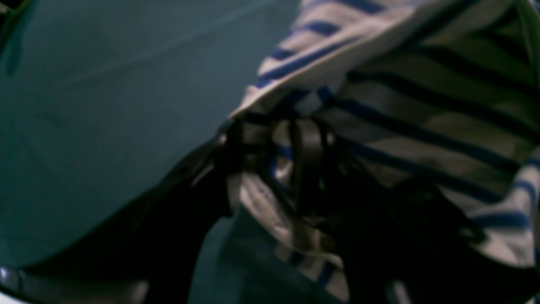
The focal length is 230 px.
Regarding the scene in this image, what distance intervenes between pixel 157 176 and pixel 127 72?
0.364 feet

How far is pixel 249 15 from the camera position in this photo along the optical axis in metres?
0.20

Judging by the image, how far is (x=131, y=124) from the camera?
0.22 m

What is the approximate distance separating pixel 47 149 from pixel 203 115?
0.18 meters

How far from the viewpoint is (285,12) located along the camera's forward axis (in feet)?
0.64

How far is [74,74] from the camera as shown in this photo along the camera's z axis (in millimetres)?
241

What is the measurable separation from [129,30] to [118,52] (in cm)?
2.6

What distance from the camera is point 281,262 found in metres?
0.17

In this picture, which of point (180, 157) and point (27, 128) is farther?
point (27, 128)

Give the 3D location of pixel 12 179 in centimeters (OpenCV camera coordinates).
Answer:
(-28.6, 2.8, 24.4)

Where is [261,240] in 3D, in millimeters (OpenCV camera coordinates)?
(-10, 68, 179)

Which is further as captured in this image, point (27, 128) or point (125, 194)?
point (27, 128)

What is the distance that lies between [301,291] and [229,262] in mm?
60

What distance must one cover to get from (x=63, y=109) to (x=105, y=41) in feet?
0.28

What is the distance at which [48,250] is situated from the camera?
0.726 ft

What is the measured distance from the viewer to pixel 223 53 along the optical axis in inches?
7.98

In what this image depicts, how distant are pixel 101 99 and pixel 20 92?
0.402 ft

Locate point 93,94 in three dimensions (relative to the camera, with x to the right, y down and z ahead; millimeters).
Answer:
(-185, -61, 232)

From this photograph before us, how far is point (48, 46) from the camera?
25.6cm

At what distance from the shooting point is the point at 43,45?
0.847 feet
